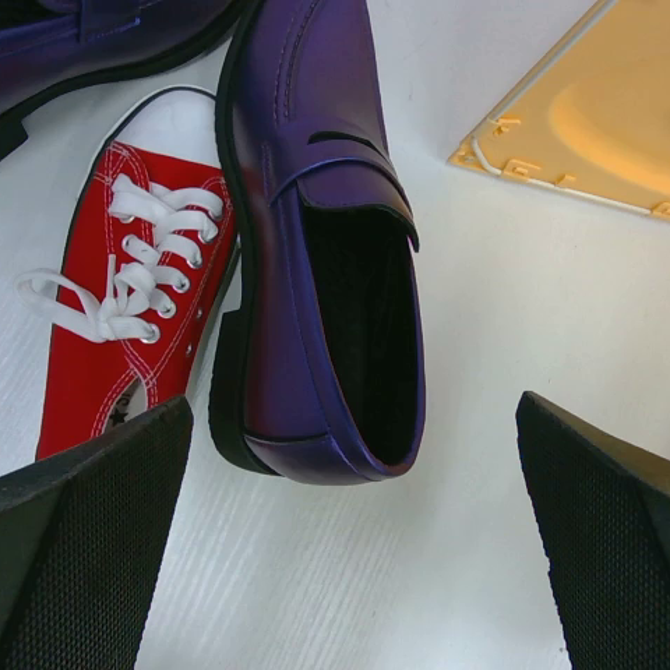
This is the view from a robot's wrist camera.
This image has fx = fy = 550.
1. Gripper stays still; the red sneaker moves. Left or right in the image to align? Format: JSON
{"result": "right"}
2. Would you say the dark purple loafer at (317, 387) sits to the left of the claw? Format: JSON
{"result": true}
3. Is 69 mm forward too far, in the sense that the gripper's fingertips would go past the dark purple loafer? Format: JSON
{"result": true}
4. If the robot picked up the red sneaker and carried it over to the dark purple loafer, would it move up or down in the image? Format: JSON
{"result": "down"}
